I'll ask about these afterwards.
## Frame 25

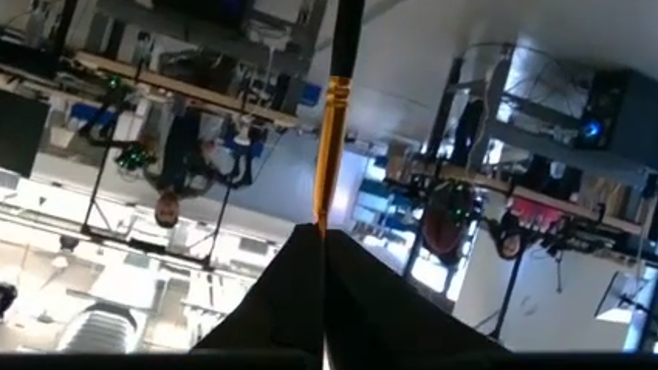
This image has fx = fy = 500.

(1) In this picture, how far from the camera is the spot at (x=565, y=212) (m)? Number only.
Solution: 3.4
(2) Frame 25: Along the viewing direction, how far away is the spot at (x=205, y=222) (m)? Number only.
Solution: 4.3
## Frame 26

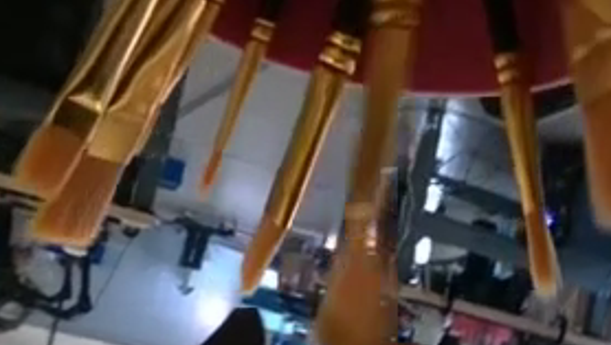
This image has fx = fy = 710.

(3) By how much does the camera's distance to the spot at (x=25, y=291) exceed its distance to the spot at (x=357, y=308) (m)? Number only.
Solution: 3.2
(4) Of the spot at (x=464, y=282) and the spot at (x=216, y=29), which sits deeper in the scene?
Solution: spot at (x=464, y=282)
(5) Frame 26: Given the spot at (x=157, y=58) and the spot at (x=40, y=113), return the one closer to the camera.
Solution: spot at (x=157, y=58)
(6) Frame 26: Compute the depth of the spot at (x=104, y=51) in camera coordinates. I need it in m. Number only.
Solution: 0.1
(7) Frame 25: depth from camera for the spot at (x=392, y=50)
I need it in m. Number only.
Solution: 3.7
